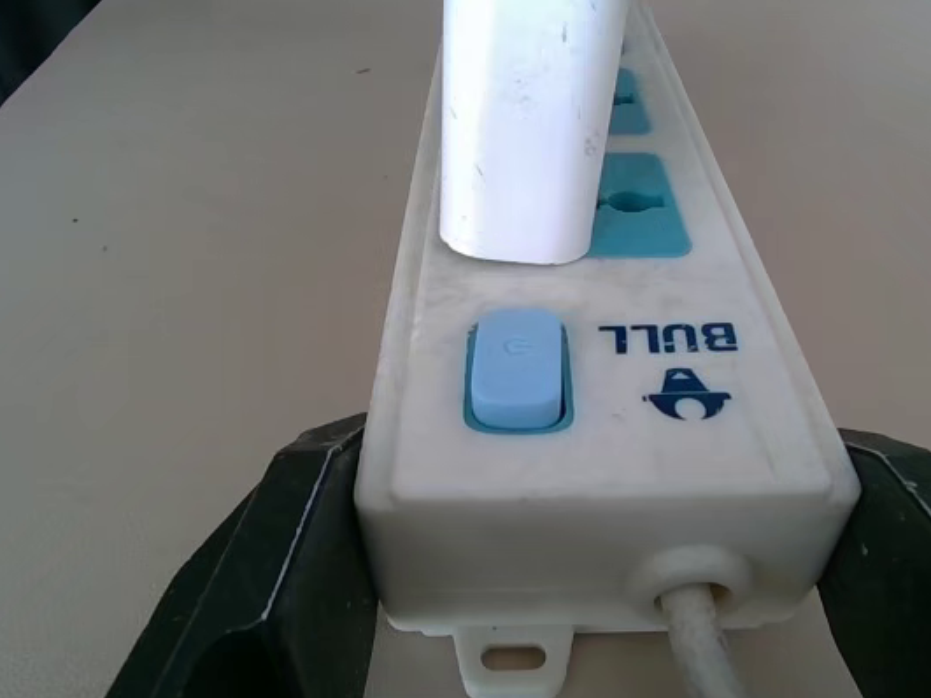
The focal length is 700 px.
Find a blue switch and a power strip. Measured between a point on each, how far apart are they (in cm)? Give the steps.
Blue switch: at (516, 349), depth: about 8.3 cm
Power strip: at (688, 460), depth: about 7.6 cm
Gap across the image: about 2.3 cm
Depth gap = 8.3 - 7.6 = 0.7 cm
Distance = sqrt(gap across the image^2 + depth gap^2) = sqrt(2.3^2 + 0.7^2) = 2.4 cm
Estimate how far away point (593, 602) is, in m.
0.083
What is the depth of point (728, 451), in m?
0.076
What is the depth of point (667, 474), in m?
0.074
